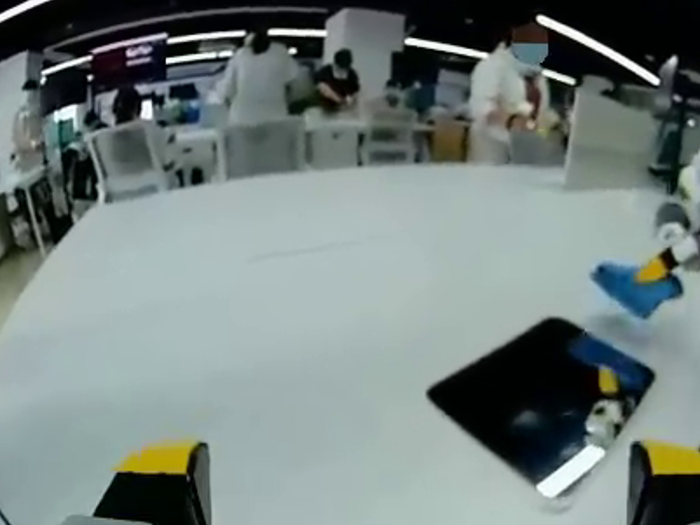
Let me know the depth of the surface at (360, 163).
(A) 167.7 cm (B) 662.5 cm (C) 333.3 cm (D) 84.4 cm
C
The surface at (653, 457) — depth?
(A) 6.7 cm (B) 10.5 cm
A
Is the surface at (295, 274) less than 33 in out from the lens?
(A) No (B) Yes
B
